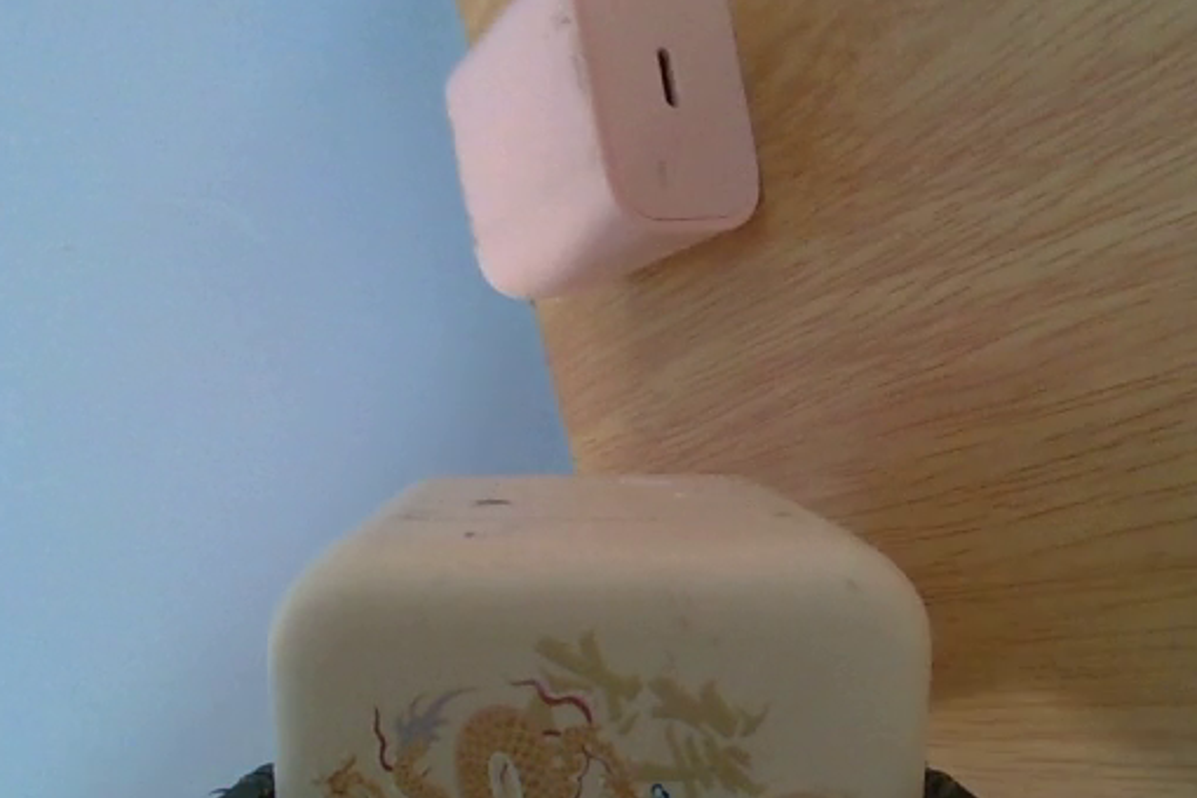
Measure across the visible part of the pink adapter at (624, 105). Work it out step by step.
Actual span ≈ 4.6 cm
Edges: (455, 136), (741, 85)
Span in the image = sqrt((741 - 455)^2 + (136 - 85)^2) = 291 px
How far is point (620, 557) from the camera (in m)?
0.075
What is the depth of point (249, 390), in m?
0.214
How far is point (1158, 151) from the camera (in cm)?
8.8
